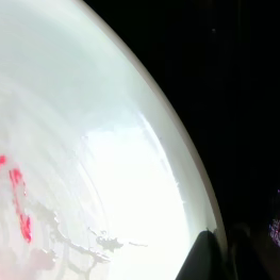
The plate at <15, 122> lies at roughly 4.4 inches from the camera.
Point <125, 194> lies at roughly 4.2 inches from the camera.
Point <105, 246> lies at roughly 4.5 inches from the camera.
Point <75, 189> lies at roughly 4.4 inches from the camera.
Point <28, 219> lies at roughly 4.8 inches from the camera.
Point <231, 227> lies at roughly 4.1 inches from the camera.
